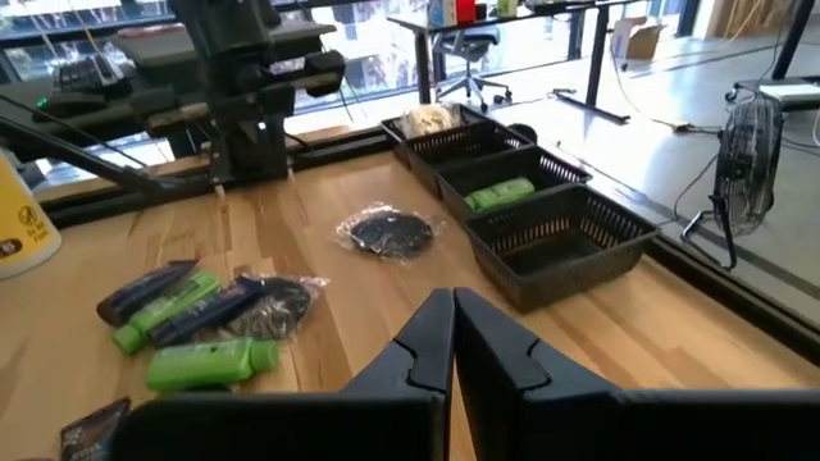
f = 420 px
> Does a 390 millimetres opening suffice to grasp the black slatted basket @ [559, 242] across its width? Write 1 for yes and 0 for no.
1
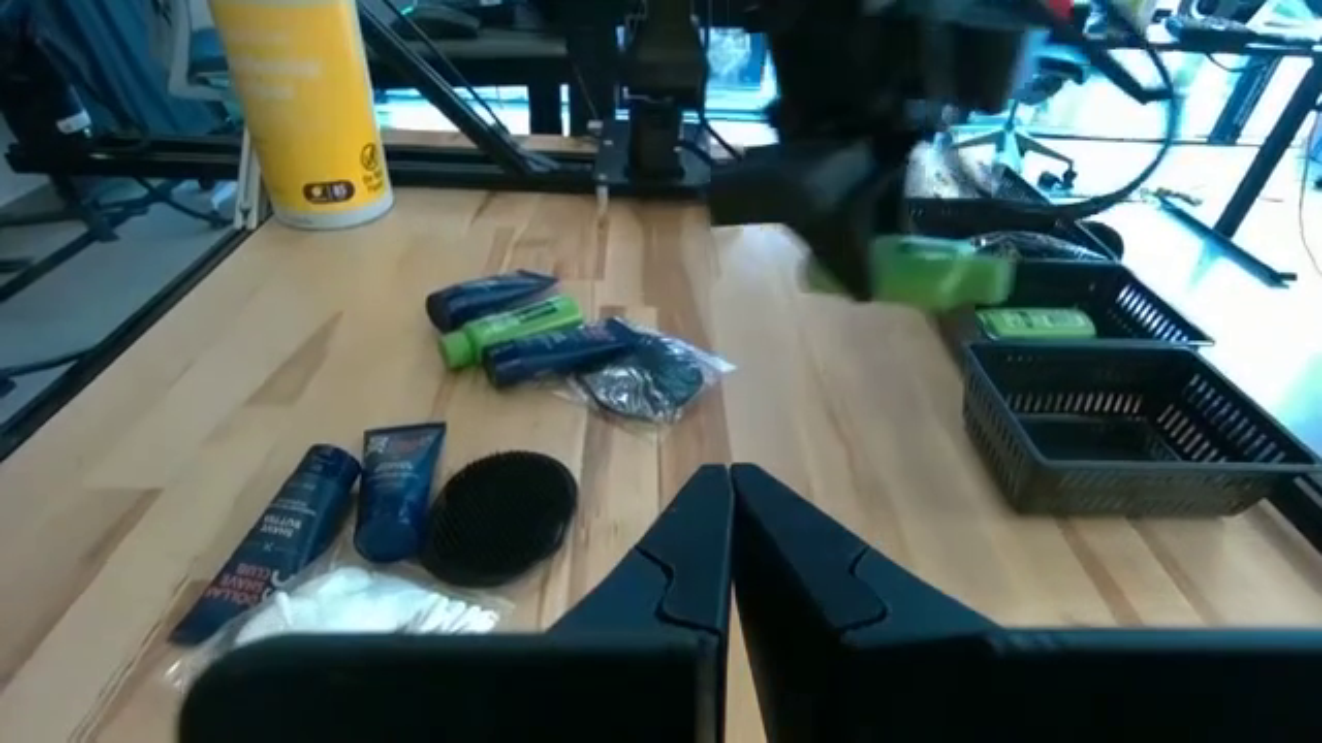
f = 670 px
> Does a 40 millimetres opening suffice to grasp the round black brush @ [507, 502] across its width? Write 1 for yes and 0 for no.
0
